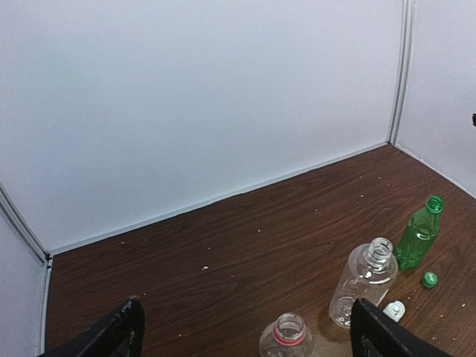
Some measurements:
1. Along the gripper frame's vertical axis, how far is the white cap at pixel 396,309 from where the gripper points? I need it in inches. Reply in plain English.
It's 8.8 in down in the gripper's frame.
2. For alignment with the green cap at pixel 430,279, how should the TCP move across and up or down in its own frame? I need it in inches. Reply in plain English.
Shift 13.5 in right and 8.6 in down.
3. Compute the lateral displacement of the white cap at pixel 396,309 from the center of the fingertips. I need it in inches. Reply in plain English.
About 9.5 in right.
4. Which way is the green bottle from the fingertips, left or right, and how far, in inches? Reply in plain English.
11.5 in right, approximately.
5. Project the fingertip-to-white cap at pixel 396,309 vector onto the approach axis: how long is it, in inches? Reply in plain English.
The white cap at pixel 396,309 is 5.8 in ahead.
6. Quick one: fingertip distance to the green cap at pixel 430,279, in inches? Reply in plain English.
That's about 17.7 in.
